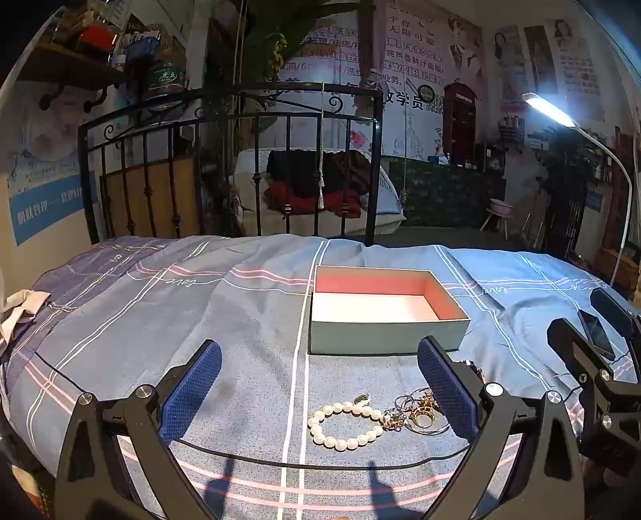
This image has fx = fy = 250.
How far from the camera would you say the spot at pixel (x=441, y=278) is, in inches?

From the viewpoint of this photo, the spot at pixel (x=441, y=278) is 18.3 inches away.

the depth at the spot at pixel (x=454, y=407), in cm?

The z-distance from the camera to the spot at pixel (x=454, y=407) is 6.6 centimeters.

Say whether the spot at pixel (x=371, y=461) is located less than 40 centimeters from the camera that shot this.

yes

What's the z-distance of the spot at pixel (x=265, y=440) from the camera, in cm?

In camera coordinates, the spot at pixel (x=265, y=440) has a depth of 16.6 centimeters.

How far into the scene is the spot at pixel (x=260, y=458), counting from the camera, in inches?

The spot at pixel (x=260, y=458) appears at a camera distance of 5.8 inches.

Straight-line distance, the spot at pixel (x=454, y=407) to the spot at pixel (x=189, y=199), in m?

The spot at pixel (x=454, y=407) and the spot at pixel (x=189, y=199) are 0.983 meters apart.

